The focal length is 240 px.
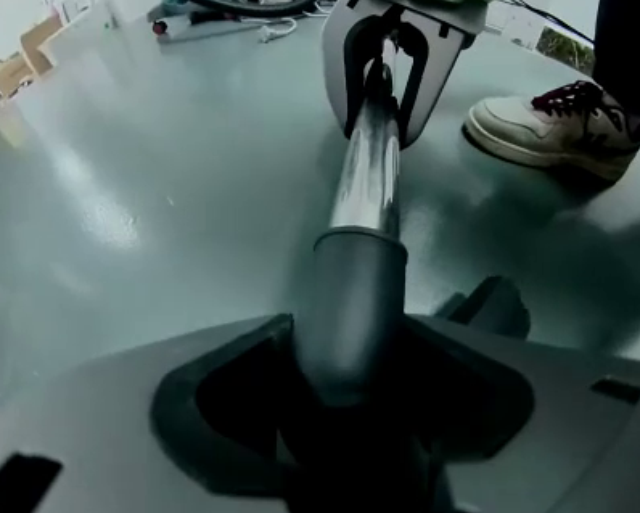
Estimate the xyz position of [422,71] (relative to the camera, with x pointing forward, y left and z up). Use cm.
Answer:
(12.8, -7.1, 12.7)

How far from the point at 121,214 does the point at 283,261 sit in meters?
0.21

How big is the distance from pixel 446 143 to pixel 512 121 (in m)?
0.09

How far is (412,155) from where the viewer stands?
0.25 meters

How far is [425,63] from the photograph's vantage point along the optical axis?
12.6cm

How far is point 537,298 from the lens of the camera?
172 mm

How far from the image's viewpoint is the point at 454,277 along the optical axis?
189 mm

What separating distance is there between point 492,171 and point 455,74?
0.884 ft

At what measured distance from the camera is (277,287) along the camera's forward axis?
19.8cm

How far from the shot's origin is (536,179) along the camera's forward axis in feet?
0.73

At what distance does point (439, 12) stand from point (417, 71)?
0.05 metres

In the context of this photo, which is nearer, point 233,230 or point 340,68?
point 340,68

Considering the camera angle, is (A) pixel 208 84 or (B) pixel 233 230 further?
(A) pixel 208 84

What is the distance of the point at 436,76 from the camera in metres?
0.13

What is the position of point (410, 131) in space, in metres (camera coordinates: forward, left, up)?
(0.150, -0.065, 0.089)

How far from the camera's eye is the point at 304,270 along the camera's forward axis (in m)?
0.20

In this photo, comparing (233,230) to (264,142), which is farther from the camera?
(264,142)

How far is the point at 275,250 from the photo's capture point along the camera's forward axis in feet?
0.69

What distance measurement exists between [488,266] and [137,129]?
50.8 centimetres

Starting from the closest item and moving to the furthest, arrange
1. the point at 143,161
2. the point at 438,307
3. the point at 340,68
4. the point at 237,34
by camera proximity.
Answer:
the point at 340,68, the point at 438,307, the point at 143,161, the point at 237,34

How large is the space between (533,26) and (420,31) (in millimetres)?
843

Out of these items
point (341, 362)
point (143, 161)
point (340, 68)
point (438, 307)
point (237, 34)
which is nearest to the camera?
point (341, 362)

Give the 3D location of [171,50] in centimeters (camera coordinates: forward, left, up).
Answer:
(47.3, 44.2, 54.7)
